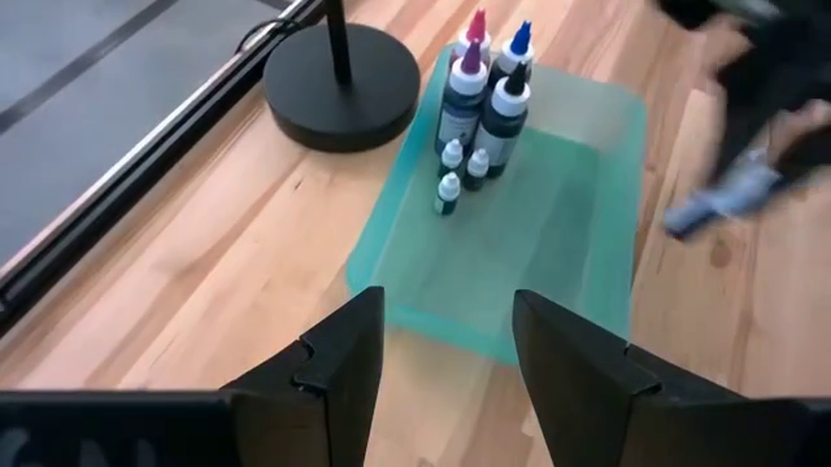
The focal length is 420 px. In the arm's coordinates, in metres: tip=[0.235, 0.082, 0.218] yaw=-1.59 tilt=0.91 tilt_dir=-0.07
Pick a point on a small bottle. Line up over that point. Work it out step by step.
Small bottle: at (448, 192)
Where the gripper would land: (413, 428)
Offset right in the picture ≈ 0.027 m
Offset up in the picture ≈ 0.175 m
Picture right, in the arm's axes = (cos(yaw), sin(yaw)) = (cos(-1.59), sin(-1.59)) = (-0.019, -1.000)
Picture up, in the arm's axes = (-sin(yaw), cos(yaw)) = (1.000, -0.019)
Move = offset right × picture right + offset up × picture up = 0.027 × (-0.019, -1.000) + 0.175 × (1.000, -0.019) = (0.174, -0.030) m
Target = tip + move = (0.235, 0.082) + (0.174, -0.030) = (0.409, 0.052) m
Length of the move = √(0.174² + (-0.030)²) = 0.177 m
Lined up already (within 0.02 m)? 0.177 ≥ 0.02, so no
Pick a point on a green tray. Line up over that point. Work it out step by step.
Green tray: at (535, 234)
Where the gripper would land: (413, 428)
Offset right in the picture ≈ 0.108 m
Offset up in the picture ≈ 0.158 m
Picture right, in the arm's axes = (cos(yaw), sin(yaw)) = (cos(-1.59), sin(-1.59)) = (-0.019, -1.000)
Picture up, in the arm's axes = (-sin(yaw), cos(yaw)) = (1.000, -0.019)
Move = offset right × picture right + offset up × picture up = 0.108 × (-0.019, -1.000) + 0.158 × (1.000, -0.019) = (0.156, -0.111) m
Target = tip + move = (0.235, 0.082) + (0.156, -0.111) = (0.391, -0.029) m
Length of the move = √(0.156² + (-0.111)²) = 0.191 m
Lined up already (within 0.02 m)? 0.191 ≥ 0.02, so no
